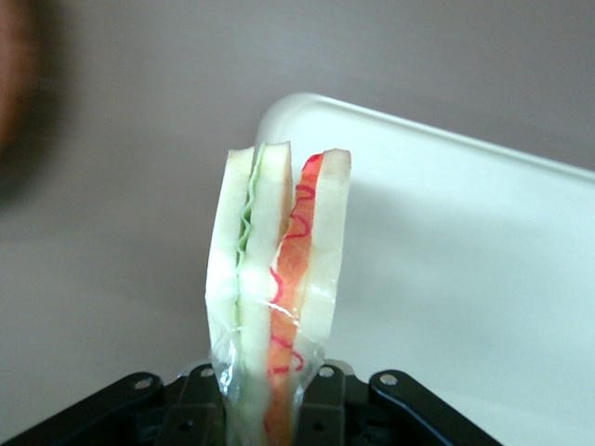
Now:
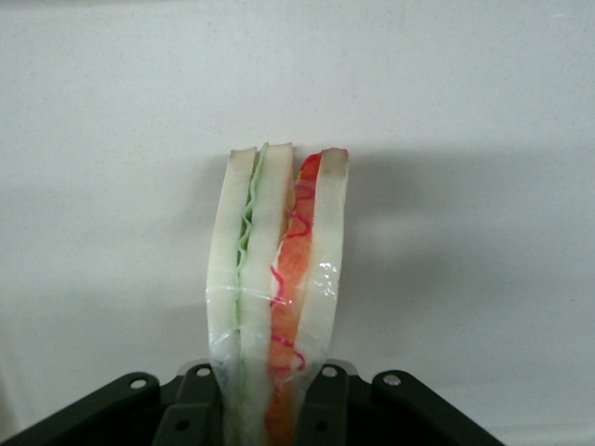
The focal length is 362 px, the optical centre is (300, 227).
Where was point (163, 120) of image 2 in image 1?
[425, 209]
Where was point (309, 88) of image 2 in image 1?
[519, 223]
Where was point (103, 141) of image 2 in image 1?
[384, 208]
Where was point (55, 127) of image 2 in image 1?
[361, 190]
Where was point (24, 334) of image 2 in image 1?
hidden
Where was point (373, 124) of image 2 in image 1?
[546, 255]
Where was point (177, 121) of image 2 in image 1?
[433, 213]
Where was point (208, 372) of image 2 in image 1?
on the gripper
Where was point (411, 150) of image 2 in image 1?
[561, 277]
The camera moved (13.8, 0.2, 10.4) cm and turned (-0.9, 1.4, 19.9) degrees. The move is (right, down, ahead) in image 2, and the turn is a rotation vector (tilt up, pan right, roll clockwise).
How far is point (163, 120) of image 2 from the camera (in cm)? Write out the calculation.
In image 1: (425, 209)
Lens distortion: small
Corrected for the turn = (425, 209) rotated by (0.9, -1.4, -19.9) degrees = (401, 164)
Shift in x = 401 − 163 = 238 px
Pixels from centre = 401 − 300 = 101 px
Depth = (focal length × move right − pixels from centre × move ahead) ÷ shift = (362 × 13.8 − 101 × 10.4) ÷ 238 = (4995.6 − 1050.4) ÷ 238 = 3945.2 ÷ 238 = 16.6 cm
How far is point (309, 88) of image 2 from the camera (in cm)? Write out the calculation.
In image 1: (519, 223)
Lens distortion: small
Corrected for the turn = (519, 223) rotated by (0.9, -1.4, -19.9) degrees = (493, 146)
Shift in x = 493 − 309 = 184 px
Pixels from centre = 493 − 300 = 193 px
Depth = (focal length × move right − pixels from centre × move ahead) ÷ shift = (362 × 13.8 − 193 × 10.4) ÷ 184 = (4995.6 − 2007.2) ÷ 184 = 2988.4 ÷ 184 = 16.2 cm
